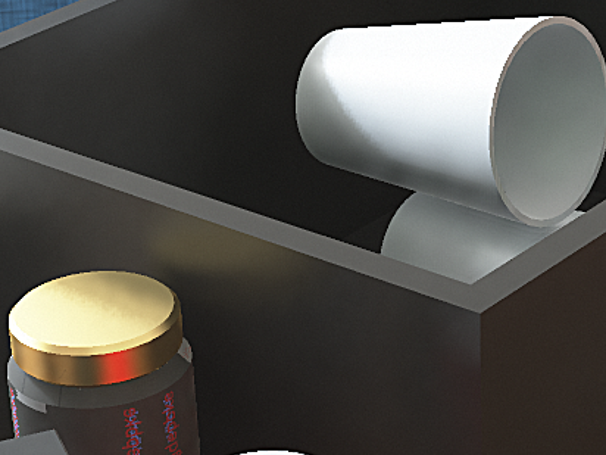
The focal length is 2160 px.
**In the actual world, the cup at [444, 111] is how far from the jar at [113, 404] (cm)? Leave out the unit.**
23.8

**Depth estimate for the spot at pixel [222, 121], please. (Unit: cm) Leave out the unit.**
97.5

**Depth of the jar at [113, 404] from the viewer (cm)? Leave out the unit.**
69.0

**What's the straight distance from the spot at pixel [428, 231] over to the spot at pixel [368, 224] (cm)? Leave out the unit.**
15.4

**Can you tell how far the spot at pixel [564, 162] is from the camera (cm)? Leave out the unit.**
92.2

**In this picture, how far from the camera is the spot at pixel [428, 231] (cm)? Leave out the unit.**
92.8

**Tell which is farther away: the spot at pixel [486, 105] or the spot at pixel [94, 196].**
spot at pixel [486, 105]

